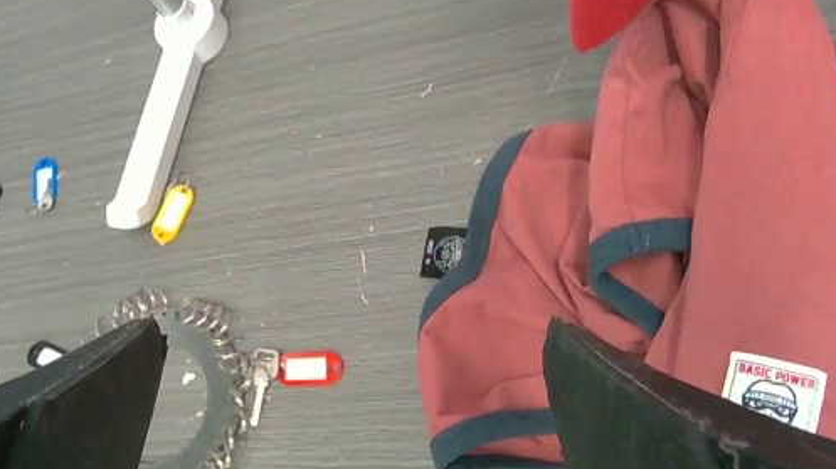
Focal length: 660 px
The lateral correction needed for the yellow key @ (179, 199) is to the left.
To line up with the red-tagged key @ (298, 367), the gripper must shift left.
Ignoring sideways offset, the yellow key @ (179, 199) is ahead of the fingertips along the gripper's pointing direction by 11.3 in.
